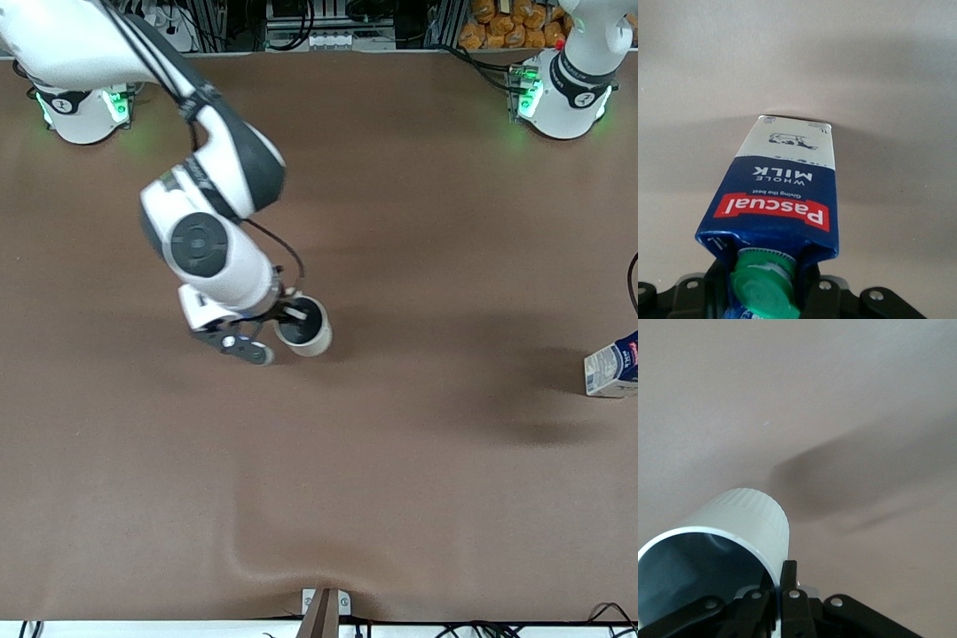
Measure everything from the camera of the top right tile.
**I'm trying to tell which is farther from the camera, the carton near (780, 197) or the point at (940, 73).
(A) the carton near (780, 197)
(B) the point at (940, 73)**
B

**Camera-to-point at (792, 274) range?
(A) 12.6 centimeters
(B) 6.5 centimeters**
A

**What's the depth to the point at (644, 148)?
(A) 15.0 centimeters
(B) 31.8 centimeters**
B

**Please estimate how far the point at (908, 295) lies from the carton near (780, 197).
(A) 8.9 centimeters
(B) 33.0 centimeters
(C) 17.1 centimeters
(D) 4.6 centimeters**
B

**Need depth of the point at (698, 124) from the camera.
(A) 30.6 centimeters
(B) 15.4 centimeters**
A

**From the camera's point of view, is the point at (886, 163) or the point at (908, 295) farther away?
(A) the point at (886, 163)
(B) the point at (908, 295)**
B

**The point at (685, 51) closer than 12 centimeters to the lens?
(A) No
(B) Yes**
A

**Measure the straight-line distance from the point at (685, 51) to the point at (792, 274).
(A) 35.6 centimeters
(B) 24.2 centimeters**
B

